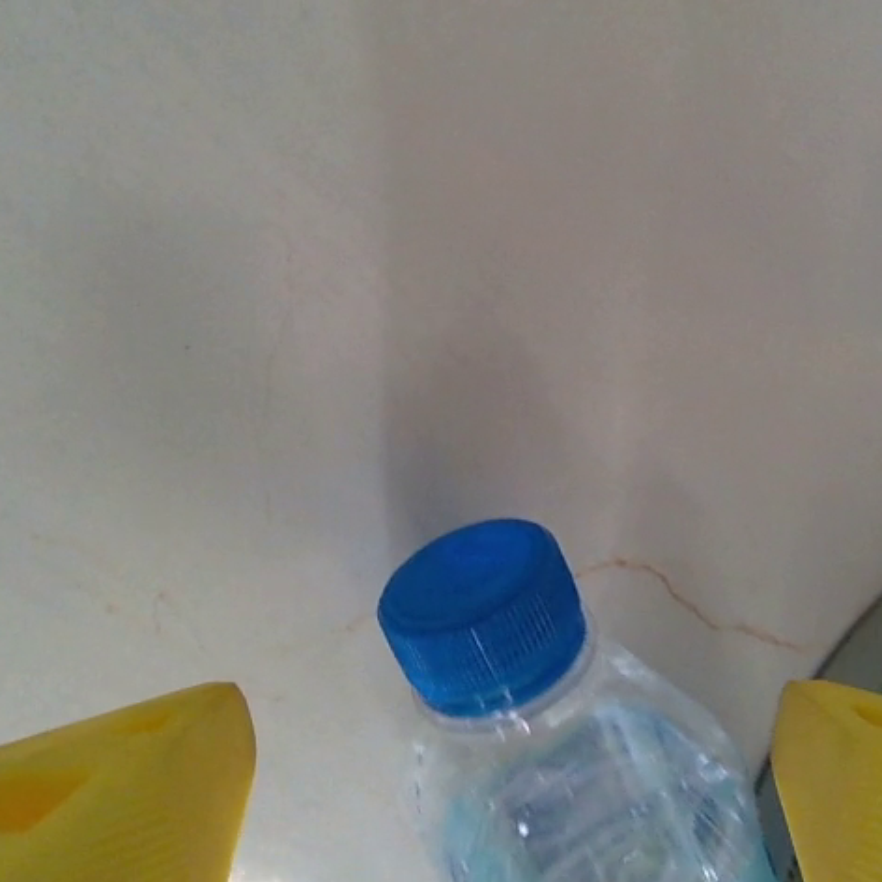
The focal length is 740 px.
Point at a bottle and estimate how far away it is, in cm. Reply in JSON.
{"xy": [570, 776], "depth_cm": 12.2}
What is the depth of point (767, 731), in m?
0.202
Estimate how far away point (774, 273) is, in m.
0.170
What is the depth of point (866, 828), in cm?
7.2
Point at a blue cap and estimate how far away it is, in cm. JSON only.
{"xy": [481, 611], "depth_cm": 11.1}
